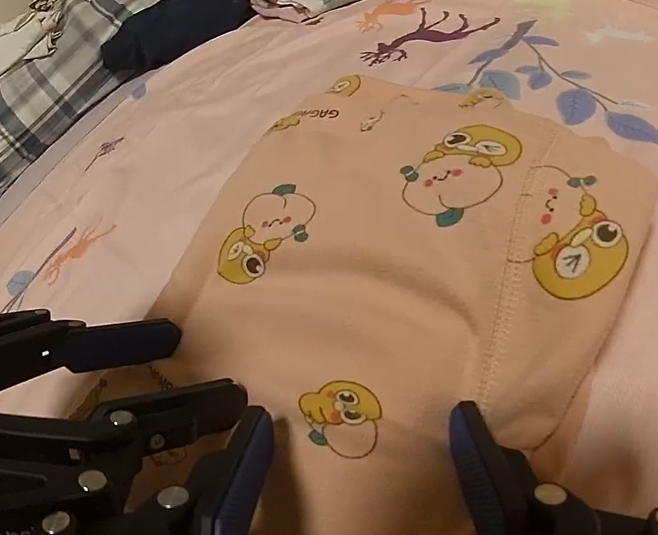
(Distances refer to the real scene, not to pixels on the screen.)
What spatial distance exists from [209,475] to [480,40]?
326 millimetres

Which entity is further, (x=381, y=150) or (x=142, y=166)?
(x=142, y=166)

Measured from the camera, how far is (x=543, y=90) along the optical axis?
0.684 feet

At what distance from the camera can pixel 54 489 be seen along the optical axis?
0.064 m

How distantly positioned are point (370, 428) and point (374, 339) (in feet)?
0.091

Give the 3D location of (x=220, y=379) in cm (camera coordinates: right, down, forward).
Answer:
(-3.6, 3.6, 13.0)

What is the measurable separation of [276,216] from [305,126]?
0.064 m

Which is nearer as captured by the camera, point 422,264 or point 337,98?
point 422,264

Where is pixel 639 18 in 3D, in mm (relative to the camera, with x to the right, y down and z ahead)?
(256, -227, 240)

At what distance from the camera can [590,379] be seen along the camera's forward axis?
10.7 cm

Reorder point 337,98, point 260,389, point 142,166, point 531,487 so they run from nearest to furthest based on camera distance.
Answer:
point 531,487 < point 260,389 < point 337,98 < point 142,166

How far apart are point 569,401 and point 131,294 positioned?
0.217 metres

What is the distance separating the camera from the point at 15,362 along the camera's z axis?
0.407ft

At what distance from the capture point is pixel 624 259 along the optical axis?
0.356 feet

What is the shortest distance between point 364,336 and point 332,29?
361mm

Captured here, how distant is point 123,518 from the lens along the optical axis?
0.066m

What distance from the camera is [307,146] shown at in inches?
7.79

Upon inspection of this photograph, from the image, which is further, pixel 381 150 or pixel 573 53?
pixel 573 53

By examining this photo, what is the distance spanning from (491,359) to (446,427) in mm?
23

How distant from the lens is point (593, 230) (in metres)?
0.116

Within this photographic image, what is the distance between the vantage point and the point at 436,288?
0.416ft

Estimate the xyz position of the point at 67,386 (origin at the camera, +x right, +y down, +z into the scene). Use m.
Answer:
(-0.149, 0.062, 0.197)

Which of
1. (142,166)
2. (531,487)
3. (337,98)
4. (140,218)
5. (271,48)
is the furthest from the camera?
(271,48)
